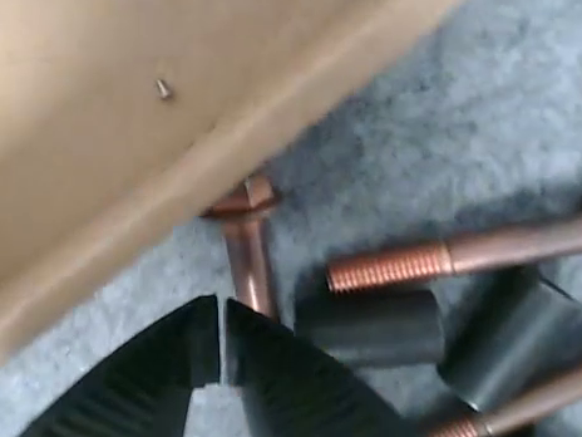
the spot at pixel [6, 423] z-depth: 15.7 cm.
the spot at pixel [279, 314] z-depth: 14.7 cm.
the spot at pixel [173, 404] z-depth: 9.9 cm.
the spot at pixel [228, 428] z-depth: 15.9 cm.
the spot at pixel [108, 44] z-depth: 13.2 cm.
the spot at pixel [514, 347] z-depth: 13.8 cm.
